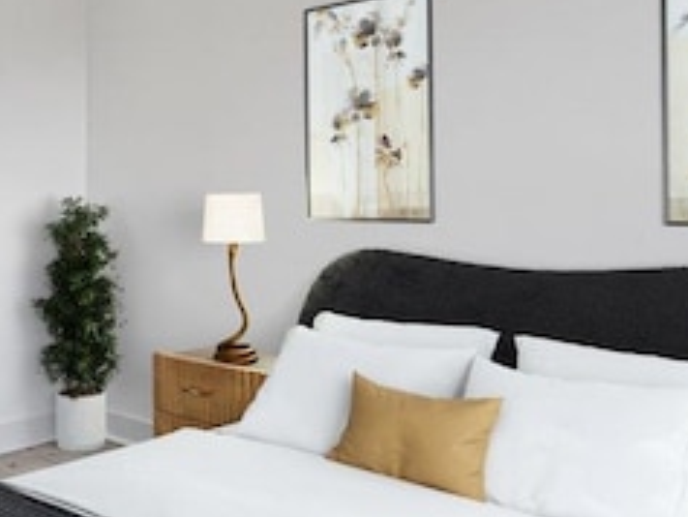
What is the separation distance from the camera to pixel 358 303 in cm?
375

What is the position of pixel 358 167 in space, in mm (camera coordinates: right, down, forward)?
(42, -390, 3928)

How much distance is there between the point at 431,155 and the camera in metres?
3.71

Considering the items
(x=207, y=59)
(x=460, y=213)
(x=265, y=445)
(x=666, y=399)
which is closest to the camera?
(x=666, y=399)

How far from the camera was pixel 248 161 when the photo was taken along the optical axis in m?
4.32

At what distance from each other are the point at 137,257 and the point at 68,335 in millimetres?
555

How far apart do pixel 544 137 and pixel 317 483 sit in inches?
59.9

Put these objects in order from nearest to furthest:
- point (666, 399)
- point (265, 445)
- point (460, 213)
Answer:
1. point (666, 399)
2. point (265, 445)
3. point (460, 213)

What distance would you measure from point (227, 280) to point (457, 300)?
4.40 feet

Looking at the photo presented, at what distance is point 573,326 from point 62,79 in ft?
10.1

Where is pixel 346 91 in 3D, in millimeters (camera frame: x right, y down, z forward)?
(-4, -714, 3939)

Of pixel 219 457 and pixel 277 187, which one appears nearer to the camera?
pixel 219 457

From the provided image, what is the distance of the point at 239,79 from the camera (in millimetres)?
4327

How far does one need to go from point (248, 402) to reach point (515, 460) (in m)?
1.38

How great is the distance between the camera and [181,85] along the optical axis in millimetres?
4555

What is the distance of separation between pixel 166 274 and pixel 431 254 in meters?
1.57

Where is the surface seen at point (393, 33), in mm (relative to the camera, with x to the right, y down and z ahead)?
(182, -917, 3780)

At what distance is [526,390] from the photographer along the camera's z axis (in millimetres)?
2809

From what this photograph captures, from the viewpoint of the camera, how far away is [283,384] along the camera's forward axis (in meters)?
3.26

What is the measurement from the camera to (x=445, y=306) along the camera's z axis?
3.53 meters

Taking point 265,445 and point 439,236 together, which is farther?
point 439,236

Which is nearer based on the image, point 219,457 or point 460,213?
point 219,457

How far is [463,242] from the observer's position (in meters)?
3.66
